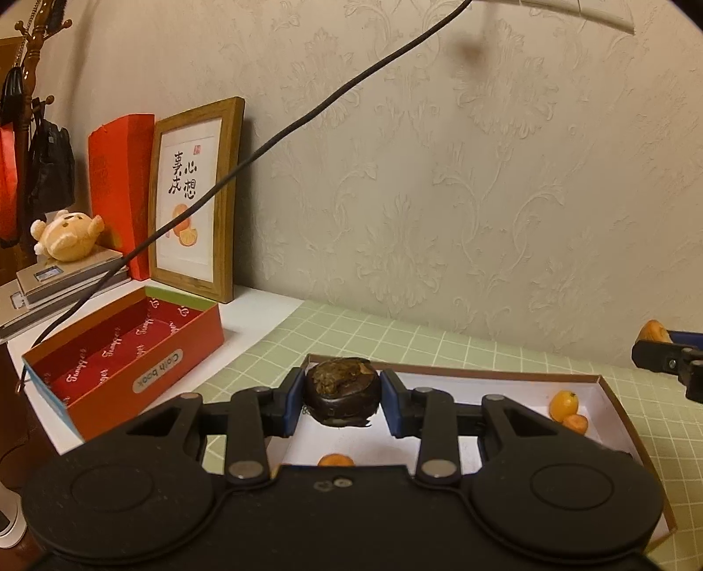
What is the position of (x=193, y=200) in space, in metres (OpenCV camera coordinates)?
(-0.272, -0.172, 0.523)

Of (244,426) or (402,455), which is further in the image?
(402,455)

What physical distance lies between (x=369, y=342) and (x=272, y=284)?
0.25m

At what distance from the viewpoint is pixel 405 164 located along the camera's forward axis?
16.51 inches

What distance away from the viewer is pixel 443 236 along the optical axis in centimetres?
43.4

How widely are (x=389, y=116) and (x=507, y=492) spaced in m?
0.45

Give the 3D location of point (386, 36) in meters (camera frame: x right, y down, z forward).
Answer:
(0.057, -0.365, 0.349)

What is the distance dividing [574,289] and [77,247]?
93.6 centimetres

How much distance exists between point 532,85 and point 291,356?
46.7 centimetres

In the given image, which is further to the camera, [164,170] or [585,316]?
[164,170]

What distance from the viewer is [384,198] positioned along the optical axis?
450 mm

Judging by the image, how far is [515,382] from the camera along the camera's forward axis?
29.8 centimetres

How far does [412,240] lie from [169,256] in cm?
46.6

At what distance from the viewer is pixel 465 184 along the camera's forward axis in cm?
39.5

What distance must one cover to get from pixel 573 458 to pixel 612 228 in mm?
424

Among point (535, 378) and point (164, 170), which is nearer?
point (535, 378)

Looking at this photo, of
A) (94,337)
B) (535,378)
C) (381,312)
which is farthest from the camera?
(381,312)

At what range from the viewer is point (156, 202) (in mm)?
577

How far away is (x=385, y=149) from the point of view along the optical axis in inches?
16.59

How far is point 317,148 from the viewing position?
461 millimetres

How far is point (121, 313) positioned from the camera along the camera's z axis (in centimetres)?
41.5

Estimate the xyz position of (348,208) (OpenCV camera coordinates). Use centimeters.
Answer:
(0.4, -13.1, 47.9)

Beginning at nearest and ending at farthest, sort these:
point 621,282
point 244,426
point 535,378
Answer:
point 244,426 → point 535,378 → point 621,282
